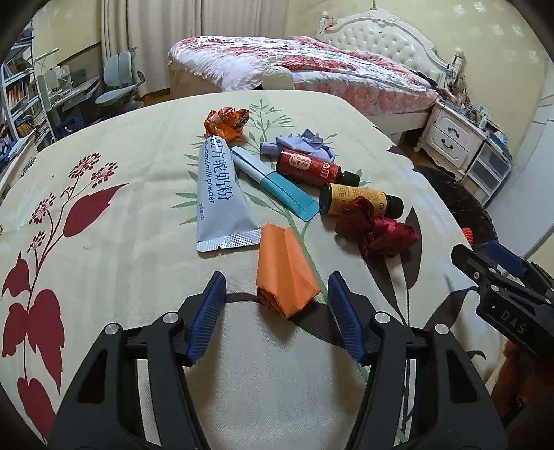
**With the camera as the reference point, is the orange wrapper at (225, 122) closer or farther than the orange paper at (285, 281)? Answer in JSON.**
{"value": "farther"}

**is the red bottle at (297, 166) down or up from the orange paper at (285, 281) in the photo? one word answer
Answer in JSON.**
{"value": "up"}

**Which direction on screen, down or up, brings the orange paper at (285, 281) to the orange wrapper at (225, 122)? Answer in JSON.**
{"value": "up"}

